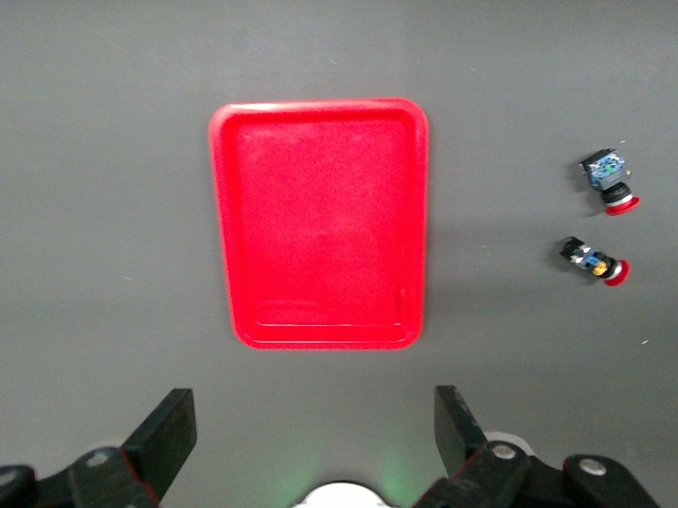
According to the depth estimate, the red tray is 53.8 centimeters from the camera.
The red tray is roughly 26.9 centimeters across.
